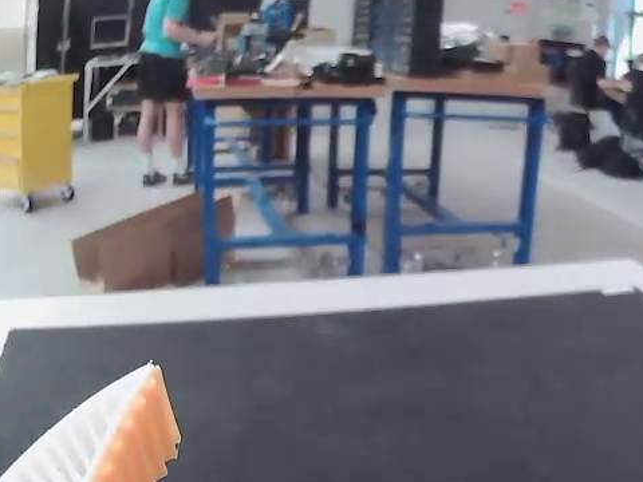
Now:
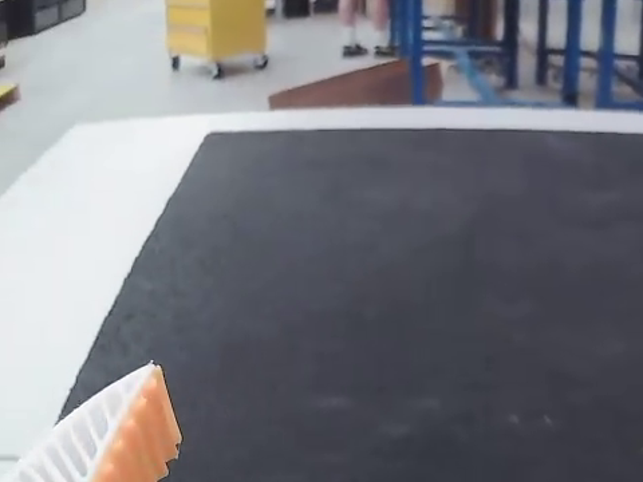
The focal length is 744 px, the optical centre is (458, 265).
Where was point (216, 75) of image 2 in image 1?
[27, 209]
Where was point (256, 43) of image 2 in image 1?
[63, 175]
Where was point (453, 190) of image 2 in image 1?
[231, 397]
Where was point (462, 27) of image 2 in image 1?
[257, 148]
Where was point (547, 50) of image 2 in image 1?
[337, 171]
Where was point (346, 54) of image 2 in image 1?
[145, 183]
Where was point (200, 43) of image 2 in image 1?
[12, 175]
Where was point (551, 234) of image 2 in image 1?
[321, 444]
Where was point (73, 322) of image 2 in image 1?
out of view
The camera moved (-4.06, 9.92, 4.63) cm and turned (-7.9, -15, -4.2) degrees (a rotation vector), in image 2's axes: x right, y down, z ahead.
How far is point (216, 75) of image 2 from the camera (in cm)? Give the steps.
In image 1: (27, 209)
Lens distortion: too large to triangulate
Depth: about 428.3 cm
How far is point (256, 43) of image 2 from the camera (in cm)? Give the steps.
In image 1: (63, 175)
Lens distortion: too large to triangulate
Depth: about 440.0 cm
